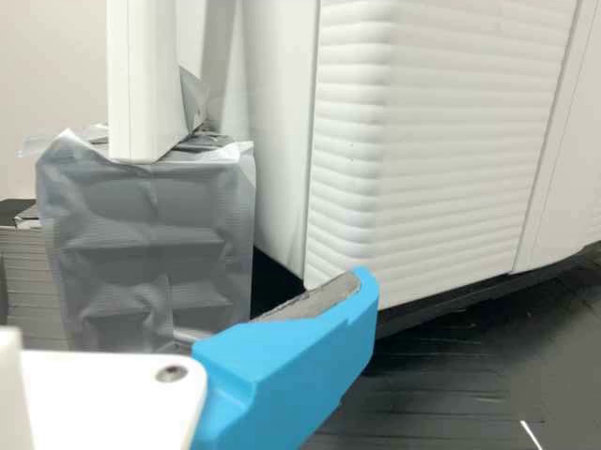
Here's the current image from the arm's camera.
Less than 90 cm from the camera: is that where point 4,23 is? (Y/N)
Y
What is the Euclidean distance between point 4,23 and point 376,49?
523 mm
